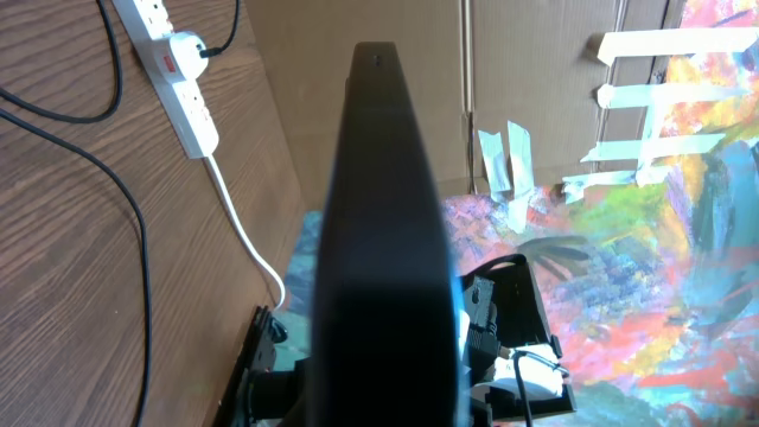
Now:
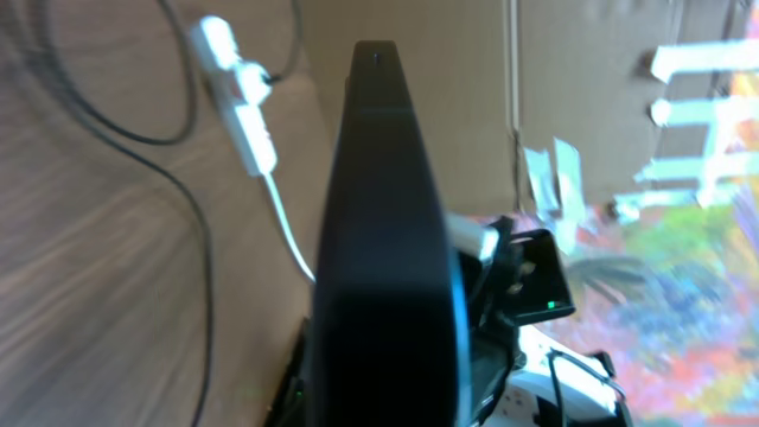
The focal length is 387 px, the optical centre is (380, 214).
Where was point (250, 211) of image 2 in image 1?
[192, 196]
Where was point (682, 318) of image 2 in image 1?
[620, 290]
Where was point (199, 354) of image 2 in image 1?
[137, 351]
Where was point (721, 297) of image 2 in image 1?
[654, 269]
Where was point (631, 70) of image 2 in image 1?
[579, 54]
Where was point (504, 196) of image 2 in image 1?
[459, 177]
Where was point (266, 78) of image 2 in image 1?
[202, 50]
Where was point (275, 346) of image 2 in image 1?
[225, 339]
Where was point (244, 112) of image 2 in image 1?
[181, 86]
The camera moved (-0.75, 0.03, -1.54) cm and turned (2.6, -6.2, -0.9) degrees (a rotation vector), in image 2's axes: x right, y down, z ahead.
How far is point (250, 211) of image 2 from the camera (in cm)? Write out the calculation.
Match in image 1: (192, 196)
Lens distortion: small
Corrected for the turn = (192, 196) rotated by (-2.6, 6.2, 0.9) degrees = (242, 212)
Shift in x = 242 − 250 = -8 px, too small to triangulate
Estimated depth ≈ 55.1 cm
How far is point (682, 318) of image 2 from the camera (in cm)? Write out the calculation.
Match in image 1: (620, 290)
Lens distortion: small
Corrected for the turn = (620, 290) rotated by (-2.6, 6.2, 0.9) degrees = (684, 320)
Shift in x = 684 − 682 = 2 px, too small to triangulate
Estimated depth ≈ 111.4 cm
